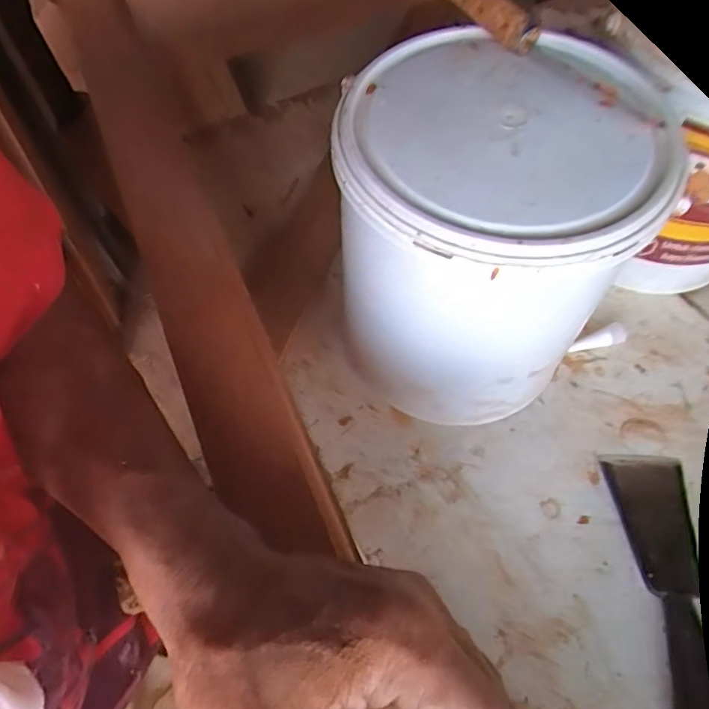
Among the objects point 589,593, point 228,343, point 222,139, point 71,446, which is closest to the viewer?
point 71,446

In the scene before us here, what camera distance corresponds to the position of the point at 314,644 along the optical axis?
6.87 inches

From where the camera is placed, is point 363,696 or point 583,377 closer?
point 363,696

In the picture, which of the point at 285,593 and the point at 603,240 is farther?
the point at 603,240

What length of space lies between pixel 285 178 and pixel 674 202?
36.3cm

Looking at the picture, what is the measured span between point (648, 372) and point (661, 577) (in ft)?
0.521

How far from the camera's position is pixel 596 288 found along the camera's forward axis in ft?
0.932

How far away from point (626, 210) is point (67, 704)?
432 mm

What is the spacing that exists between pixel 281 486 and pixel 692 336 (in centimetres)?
36.4

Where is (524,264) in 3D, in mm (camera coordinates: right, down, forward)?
(76, -40, 247)

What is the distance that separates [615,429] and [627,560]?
0.094m

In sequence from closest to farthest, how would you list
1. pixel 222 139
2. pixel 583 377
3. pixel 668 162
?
pixel 668 162 < pixel 583 377 < pixel 222 139

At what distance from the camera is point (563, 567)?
36.0 cm

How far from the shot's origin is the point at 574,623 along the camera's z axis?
342 millimetres

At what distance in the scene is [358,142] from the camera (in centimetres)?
28.2

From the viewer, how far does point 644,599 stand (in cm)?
34.8

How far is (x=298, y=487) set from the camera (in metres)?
0.276

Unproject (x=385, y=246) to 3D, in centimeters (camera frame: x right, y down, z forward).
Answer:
(1.6, -5.4, 27.9)

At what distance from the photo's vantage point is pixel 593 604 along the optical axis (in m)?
0.347

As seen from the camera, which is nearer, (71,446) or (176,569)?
(176,569)

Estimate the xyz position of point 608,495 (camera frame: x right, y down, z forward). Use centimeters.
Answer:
(17.6, 9.8, 38.4)

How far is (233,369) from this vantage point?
1.011ft

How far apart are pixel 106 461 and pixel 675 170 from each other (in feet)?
0.960
